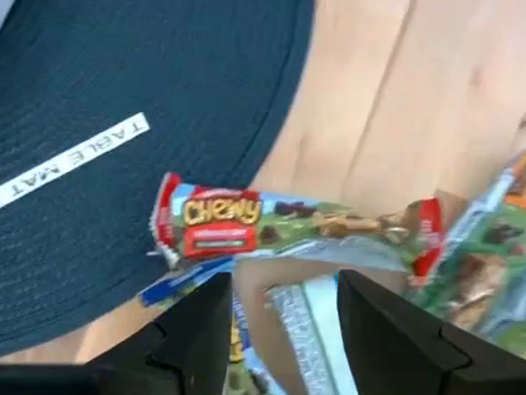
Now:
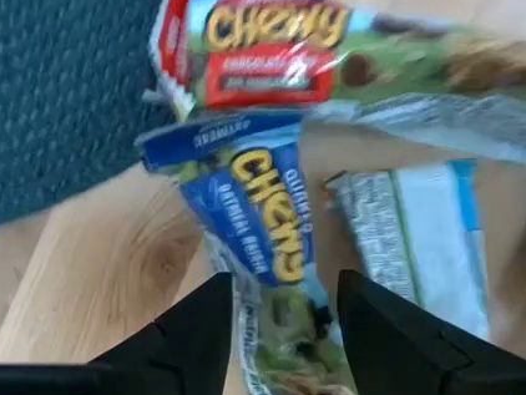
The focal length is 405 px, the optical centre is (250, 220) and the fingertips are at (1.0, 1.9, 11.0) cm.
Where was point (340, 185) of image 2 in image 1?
[273, 293]
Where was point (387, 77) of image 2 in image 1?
[285, 236]
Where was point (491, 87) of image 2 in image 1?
[347, 234]
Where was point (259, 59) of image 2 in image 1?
[214, 230]
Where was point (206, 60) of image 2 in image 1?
[184, 231]
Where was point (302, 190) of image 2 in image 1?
[238, 303]
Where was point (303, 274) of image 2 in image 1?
[243, 356]
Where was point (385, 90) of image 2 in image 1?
[287, 241]
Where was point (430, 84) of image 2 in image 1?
[312, 235]
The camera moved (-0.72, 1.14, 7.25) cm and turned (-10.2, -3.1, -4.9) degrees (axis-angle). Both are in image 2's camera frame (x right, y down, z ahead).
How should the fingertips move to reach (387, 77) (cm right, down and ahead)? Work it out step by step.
Same point in image 1: (285, 236)
Lens distortion: small
Corrected for the turn = (285, 236) rotated by (10.2, 3.1, 4.9) degrees = (309, 167)
Shift in y = 167 − 77 = 90 px
Pixels from centre = 167 − 220 = -53 px
Depth = (focal length × move down − pixels from centre × move ahead) ÷ shift = (405 × 1.14 − (-53) × 7.25) ÷ 90 = (461.7 − (-384.25)) ÷ 90 = 845.95 ÷ 90 = 9.4 cm
Right of the camera = (x − centre x) × depth ÷ focal length = (387 − 250) × 9.4 ÷ 405 = 3.2 cm
Down from the camera = (y − centre y) × depth ÷ focal length = (77 − 220) × 9.4 ÷ 405 = -3.3 cm
Offset = (right, down, depth) − fingertips = (3.2, -3.3, 9.4) − (1.0, 1.9, 11.0) = (2.2, -5.2, -1.6) cm
Is that point where the fingertips would close? no
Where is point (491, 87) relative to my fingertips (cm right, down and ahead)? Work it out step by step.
Same point in image 1: (347, 234)
Lens distortion: small
Corrected for the turn = (347, 234) rotated by (10.2, 3.1, 4.9) degrees = (373, 171)
Shift in x = 373 − 491 = -118 px
Pixels from centre = 373 − 250 = 123 px
Depth = (focal length × move right − pixels from centre × move ahead) ÷ shift = (405 × (-0.72) − 123 × 7.25) ÷ (-118) = (-291.6 − 891.75) ÷ (-118) = -1183.35 ÷ (-118) = 10.0 cm
Right of the camera = (x − centre x) × depth ÷ focal length = (491 − 250) × 10.0 ÷ 405 = 6.0 cm
Down from the camera = (y − centre y) × depth ÷ focal length = (87 − 220) × 10.0 ÷ 405 = -3.3 cm
Offset = (right, down, depth) − fingertips = (6.0, -3.3, 10.0) − (1.0, 1.9, 11.0) = (5.0, -5.2, -1.0) cm
Is that point where the fingertips would close? no
